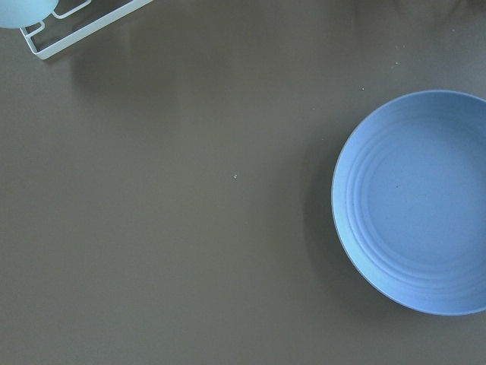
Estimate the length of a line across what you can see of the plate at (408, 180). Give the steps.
Physical size ≈ 21.4 cm
Opposite edges: (408, 94), (408, 306)
Apparent size = 306 - 94 = 212 px
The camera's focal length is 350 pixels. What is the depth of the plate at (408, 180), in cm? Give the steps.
Depth = focal length * physical size / apparent size = 350 * 21.4 / 212 = 35.3 cm
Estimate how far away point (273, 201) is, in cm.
38.1
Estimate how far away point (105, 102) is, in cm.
39.6
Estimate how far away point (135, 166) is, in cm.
38.7
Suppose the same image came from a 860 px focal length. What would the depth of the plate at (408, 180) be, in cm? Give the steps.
Depth = focal length * physical size / apparent size = 860 * 21.4 / 212 = 86.8 cm
